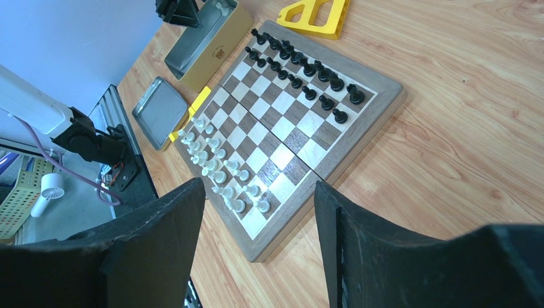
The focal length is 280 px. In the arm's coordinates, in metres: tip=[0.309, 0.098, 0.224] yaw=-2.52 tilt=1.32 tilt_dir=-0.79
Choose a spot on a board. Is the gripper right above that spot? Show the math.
Board: pixel (280, 135)
Going straight down, the gripper lands at: (359, 229)
Gap right in the image: about -0.087 m
Gap up in the image: about 0.133 m
Image right, in the arm's axes = (cos(yaw), sin(yaw)) = (cos(-2.52), sin(-2.52)) = (-0.813, -0.582)
Image up, in the arm's axes = (-sin(yaw), cos(yaw)) = (0.582, -0.813)
Move = gap right * image right + gap up * image up = -0.087 * (-0.813, -0.582) + 0.133 * (0.582, -0.813) = (0.148, -0.057) m
New position = tip + move = (0.309, 0.098) + (0.148, -0.057) = (0.457, 0.041) m
Distance to move = sqrt(0.148^2 + (-0.057)^2) = 0.159 m
Lined up (within 0.02 m)? 0.159 >= 0.02, so no
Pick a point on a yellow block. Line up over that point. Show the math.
Yellow block: pixel (323, 31)
Going straight down, the gripper lands at: (359, 229)
Gap right in the image: about -0.012 m
Gap up in the image: about 0.290 m
Image right, in the arm's axes = (cos(yaw), sin(yaw)) = (cos(-2.52), sin(-2.52)) = (-0.813, -0.582)
Image up, in the arm's axes = (-sin(yaw), cos(yaw)) = (0.582, -0.813)
Move = gap right * image right + gap up * image up = -0.012 * (-0.813, -0.582) + 0.290 * (0.582, -0.813) = (0.179, -0.229) m
New position = tip + move = (0.309, 0.098) + (0.179, -0.229) = (0.488, -0.131) m
Distance to move = sqrt(0.179^2 + (-0.229)^2) = 0.291 m
Lined up to begin with (within 0.02 m)? 0.291 >= 0.02, so no
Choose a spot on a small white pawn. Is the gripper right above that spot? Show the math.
Small white pawn: pixel (252, 189)
Going straight down, the gripper lands at: (359, 229)
Gap right in the image: about -0.133 m
Gap up in the image: about 0.060 m
Image right, in the arm's axes = (cos(yaw), sin(yaw)) = (cos(-2.52), sin(-2.52)) = (-0.813, -0.582)
Image up, in the arm's axes = (-sin(yaw), cos(yaw)) = (0.582, -0.813)
Move = gap right * image right + gap up * image up = -0.133 * (-0.813, -0.582) + 0.060 * (0.582, -0.813) = (0.143, 0.029) m
New position = tip + move = (0.309, 0.098) + (0.143, 0.029) = (0.452, 0.127) m
Distance to move = sqrt(0.143^2 + 0.029^2) = 0.146 m
Lined up (within 0.02 m)? 0.146 >= 0.02, so no
